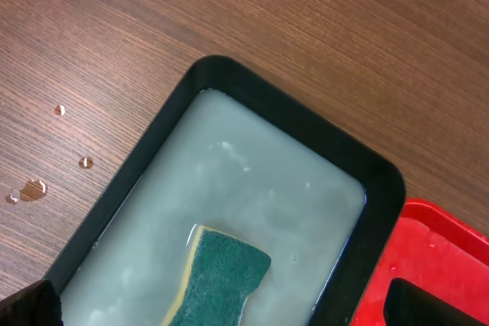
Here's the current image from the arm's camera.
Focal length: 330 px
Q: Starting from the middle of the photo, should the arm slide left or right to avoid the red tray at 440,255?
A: left
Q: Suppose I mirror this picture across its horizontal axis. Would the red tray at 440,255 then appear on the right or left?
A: right
